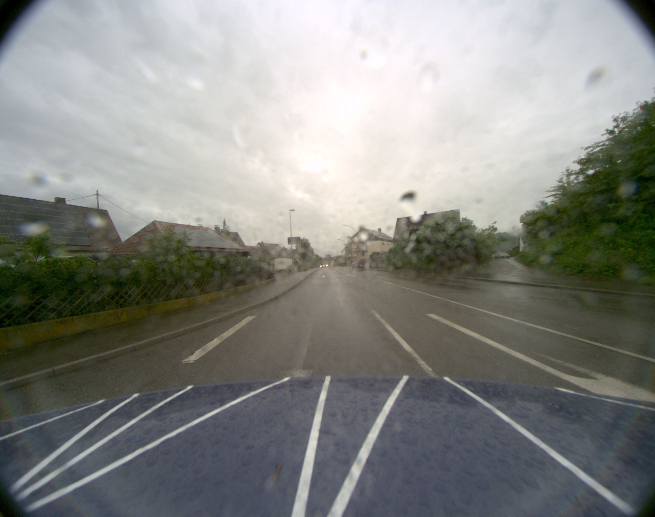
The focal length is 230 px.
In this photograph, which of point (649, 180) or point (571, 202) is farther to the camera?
point (571, 202)

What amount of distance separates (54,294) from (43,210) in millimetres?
26045

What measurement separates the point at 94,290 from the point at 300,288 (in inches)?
363

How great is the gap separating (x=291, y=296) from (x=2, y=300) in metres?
8.03

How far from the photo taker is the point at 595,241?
42.7 feet

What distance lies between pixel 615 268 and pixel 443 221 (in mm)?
11482

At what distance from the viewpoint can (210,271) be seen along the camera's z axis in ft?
31.4

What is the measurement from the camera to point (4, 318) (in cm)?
438

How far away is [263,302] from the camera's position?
9.17m

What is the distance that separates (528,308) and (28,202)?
36.2 m

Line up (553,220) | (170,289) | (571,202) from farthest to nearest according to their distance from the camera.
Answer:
(553,220)
(571,202)
(170,289)

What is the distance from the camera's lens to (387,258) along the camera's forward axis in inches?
1279

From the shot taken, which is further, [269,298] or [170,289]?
[269,298]

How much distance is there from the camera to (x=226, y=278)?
35.2 ft

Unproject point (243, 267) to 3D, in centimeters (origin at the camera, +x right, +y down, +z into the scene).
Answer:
(-449, 36, 1215)

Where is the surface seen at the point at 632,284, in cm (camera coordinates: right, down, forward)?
(1269, 98, 961)

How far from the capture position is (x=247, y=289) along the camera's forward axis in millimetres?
11847

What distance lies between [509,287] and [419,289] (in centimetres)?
415

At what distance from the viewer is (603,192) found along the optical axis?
40.7ft

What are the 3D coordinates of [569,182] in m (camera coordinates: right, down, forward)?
(17.66, -5.78, 16.88)

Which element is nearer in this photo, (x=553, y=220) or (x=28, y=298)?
(x=28, y=298)

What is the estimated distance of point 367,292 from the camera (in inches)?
451

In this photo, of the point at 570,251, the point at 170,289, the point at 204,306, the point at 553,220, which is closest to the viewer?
the point at 170,289
